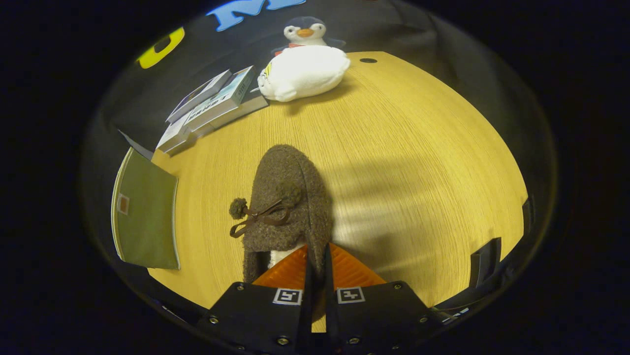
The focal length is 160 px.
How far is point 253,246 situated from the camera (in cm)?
13.2

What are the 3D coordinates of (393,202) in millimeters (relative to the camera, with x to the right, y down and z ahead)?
(87, 25, 176)

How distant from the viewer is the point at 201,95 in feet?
0.92

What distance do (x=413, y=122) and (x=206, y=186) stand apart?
1.285ft

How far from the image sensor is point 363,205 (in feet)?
0.60

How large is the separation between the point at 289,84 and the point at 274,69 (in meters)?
0.05

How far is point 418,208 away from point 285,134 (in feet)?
0.77

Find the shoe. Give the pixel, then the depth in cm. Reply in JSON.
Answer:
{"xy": [288, 197], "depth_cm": 14.7}

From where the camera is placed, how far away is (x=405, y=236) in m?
0.16

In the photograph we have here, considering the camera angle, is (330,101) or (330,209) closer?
(330,209)

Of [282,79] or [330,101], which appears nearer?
[282,79]

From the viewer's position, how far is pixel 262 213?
14.4 centimetres

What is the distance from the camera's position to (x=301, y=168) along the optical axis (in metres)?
0.17

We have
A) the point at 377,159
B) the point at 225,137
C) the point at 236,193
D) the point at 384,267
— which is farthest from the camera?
the point at 225,137

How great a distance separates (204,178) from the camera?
270mm

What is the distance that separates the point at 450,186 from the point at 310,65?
0.999 feet

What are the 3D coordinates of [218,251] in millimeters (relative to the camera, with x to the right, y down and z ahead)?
(-165, 126, 205)

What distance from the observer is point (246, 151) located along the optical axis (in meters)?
0.26
